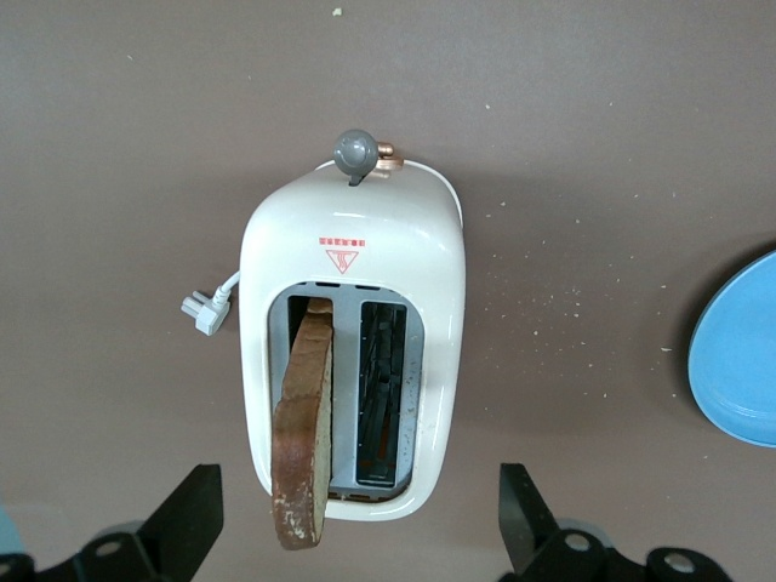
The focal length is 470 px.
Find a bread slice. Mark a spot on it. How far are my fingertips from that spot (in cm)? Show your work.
Where the fingertips would meet: pixel (362, 473), depth ≈ 16.4 cm
Bread slice: pixel (303, 412), depth ≈ 21.9 cm
Forward = object depth - fingertip depth = 21.9 - 16.4 = 5.5 cm
Right of the fingertips ≈ -3.1 cm
Down from the fingertips ≈ -0.8 cm
Total distance = √(forward² + right² + down²) = √(5.5² + (-3.1)² + (-0.8)²) = 6.4 cm
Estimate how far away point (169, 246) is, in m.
0.426
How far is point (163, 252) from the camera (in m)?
0.429
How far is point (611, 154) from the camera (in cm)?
36.8
